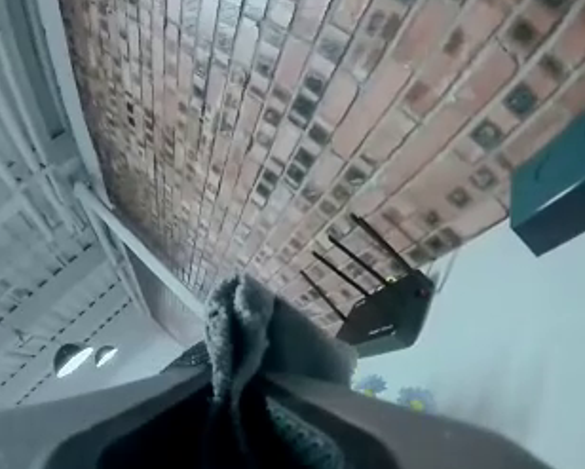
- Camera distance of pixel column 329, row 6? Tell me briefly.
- 0.431 meters.
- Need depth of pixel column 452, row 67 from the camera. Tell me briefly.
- Close to 0.406 meters.
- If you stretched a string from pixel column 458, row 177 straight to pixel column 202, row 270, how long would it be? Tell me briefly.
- Approximately 1.464 meters.
